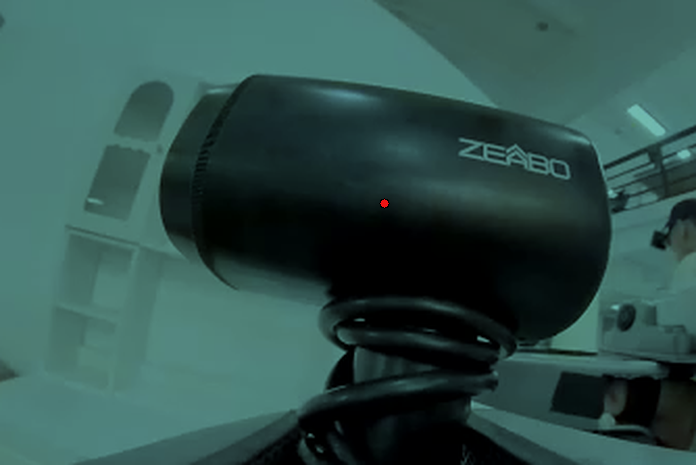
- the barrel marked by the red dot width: 2.6 inches
